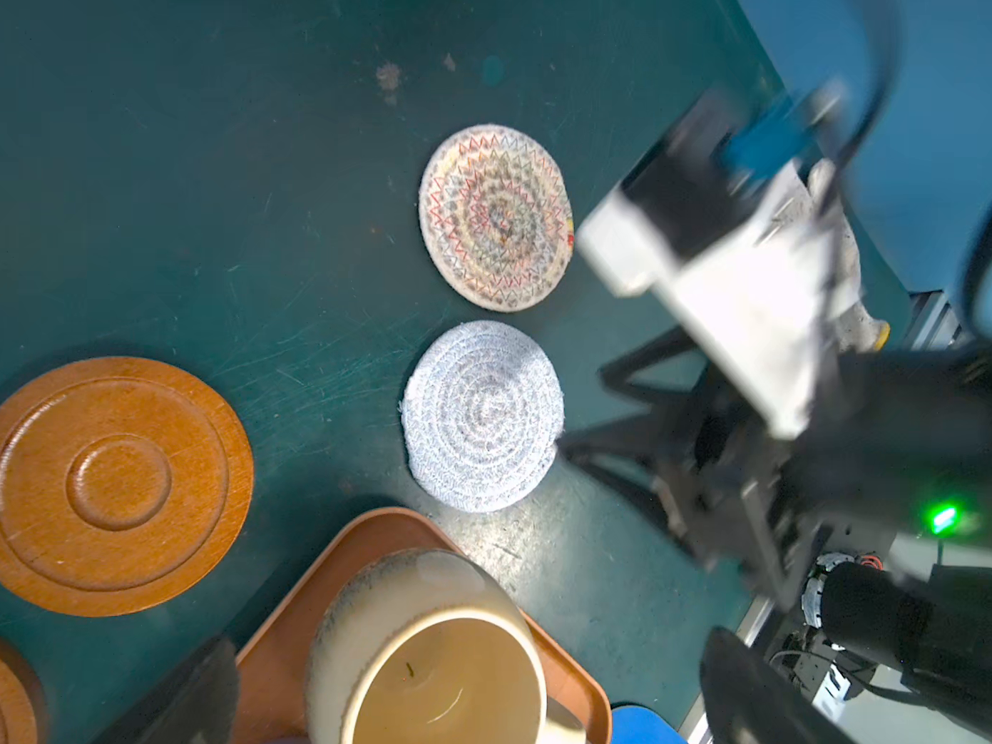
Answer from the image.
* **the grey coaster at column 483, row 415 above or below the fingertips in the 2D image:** above
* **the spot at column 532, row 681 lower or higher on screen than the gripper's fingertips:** lower
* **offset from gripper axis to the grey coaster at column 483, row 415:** 9mm to the right, 75mm down
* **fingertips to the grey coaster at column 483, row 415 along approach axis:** 178mm
